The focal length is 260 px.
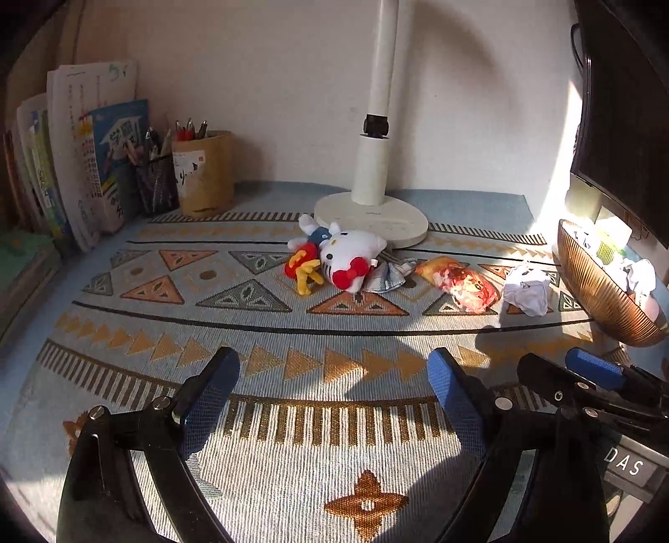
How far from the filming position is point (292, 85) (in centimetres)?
30.8

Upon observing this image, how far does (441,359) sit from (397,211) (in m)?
0.279

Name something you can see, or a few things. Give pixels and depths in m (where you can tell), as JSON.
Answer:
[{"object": "white plush toy", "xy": [351, 260], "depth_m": 0.207}, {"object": "small grey cloth", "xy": [388, 275], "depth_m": 0.231}, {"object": "orange snack packet", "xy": [460, 282], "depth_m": 0.218}, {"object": "dark monitor", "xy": [623, 104]}, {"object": "crumpled white paper", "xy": [527, 287], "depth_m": 0.200}, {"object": "pen holder", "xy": [202, 176], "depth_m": 0.298}]

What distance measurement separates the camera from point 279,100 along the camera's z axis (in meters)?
0.322

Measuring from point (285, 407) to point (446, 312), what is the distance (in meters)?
0.158

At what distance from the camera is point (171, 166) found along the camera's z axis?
32.4 cm

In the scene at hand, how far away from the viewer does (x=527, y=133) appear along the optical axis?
1.041 feet

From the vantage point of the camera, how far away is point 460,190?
1.326 feet

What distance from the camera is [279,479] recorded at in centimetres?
10.3

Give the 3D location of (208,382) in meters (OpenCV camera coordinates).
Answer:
(-0.045, 0.038, 0.080)

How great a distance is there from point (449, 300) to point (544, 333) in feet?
0.386

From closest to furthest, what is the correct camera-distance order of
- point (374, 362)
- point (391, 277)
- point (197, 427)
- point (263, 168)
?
point (197, 427) < point (374, 362) < point (391, 277) < point (263, 168)

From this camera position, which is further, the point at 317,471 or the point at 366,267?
the point at 366,267

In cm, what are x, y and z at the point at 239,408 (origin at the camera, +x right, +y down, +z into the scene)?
(-5.6, 7.9, 13.6)

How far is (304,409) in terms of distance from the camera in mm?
140

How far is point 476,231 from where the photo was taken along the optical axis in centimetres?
35.9

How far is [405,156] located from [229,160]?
276 millimetres

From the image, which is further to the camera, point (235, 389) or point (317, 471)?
point (235, 389)
